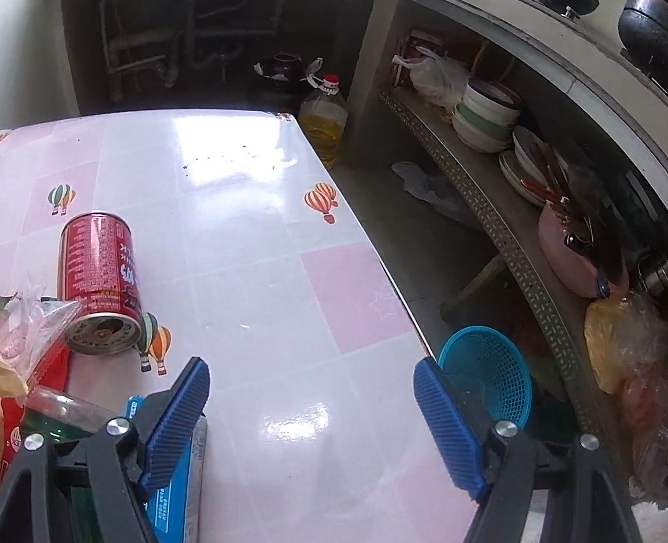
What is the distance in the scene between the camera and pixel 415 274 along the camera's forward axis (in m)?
0.926

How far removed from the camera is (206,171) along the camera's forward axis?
1.044 feet

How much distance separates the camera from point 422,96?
2.706 ft

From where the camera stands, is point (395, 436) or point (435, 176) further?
point (435, 176)

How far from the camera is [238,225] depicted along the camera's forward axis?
0.286 metres

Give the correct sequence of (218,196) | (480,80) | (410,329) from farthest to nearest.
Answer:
(480,80) → (218,196) → (410,329)

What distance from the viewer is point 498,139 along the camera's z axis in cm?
66.4

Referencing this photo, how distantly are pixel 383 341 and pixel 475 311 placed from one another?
751mm

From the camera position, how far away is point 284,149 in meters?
0.365

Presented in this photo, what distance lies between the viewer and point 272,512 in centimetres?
16.6

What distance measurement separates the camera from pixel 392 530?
0.172m

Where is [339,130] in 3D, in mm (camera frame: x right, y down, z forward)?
(23, -456, 972)

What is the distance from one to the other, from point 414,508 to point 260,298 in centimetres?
20.6

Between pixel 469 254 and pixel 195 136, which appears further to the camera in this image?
pixel 469 254

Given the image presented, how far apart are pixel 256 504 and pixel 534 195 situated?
0.752 metres

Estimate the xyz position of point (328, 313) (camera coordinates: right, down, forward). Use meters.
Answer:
(-0.004, 0.034, 0.258)

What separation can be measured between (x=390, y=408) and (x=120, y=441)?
202mm

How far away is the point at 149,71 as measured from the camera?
1.044 metres

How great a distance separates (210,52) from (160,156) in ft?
3.540

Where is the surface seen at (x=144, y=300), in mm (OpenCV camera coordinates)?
(-152, 23, 225)

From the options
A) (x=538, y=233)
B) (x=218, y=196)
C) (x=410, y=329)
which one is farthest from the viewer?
(x=538, y=233)

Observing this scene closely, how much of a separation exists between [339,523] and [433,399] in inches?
5.92

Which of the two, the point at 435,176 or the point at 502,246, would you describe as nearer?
the point at 502,246
